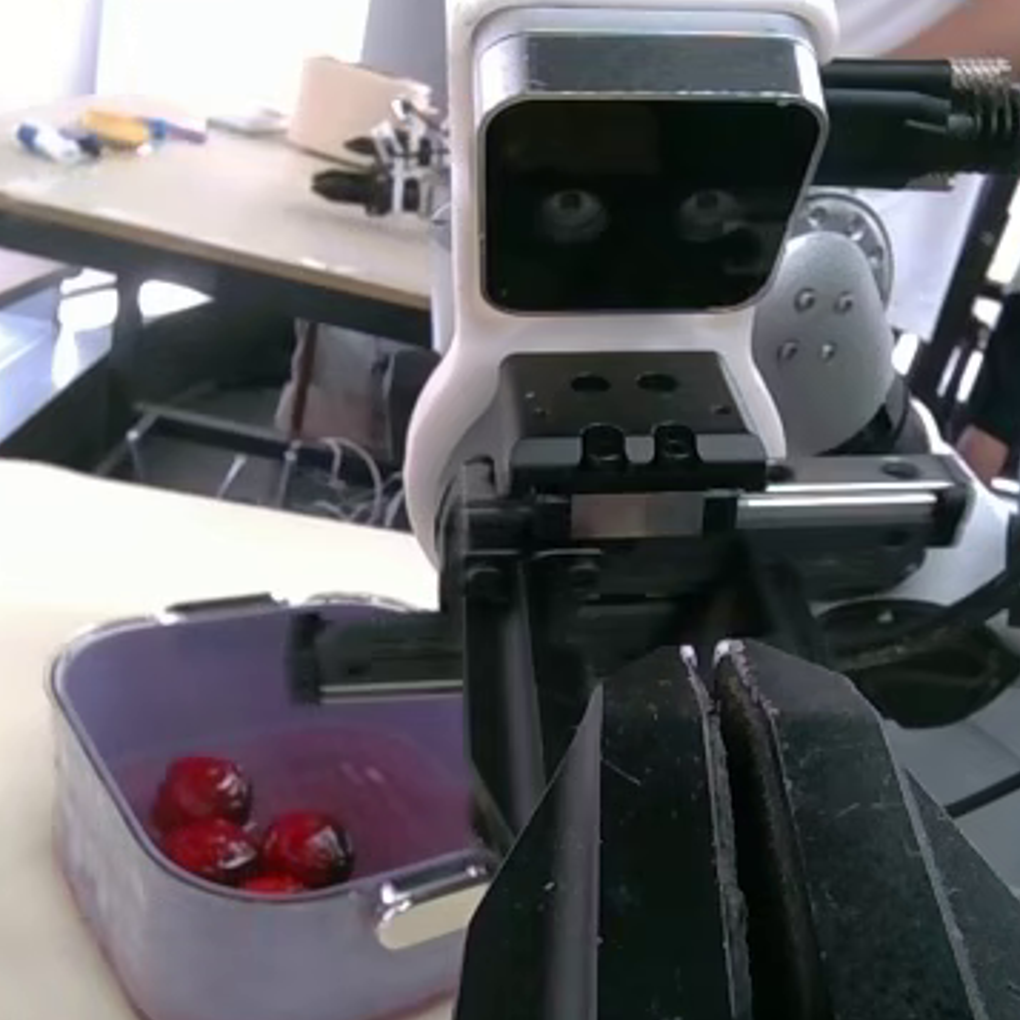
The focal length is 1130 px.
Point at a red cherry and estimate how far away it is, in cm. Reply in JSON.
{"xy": [304, 841], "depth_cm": 35.9}
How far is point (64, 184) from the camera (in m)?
1.134
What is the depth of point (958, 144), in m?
0.153
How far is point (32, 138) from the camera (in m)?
1.212
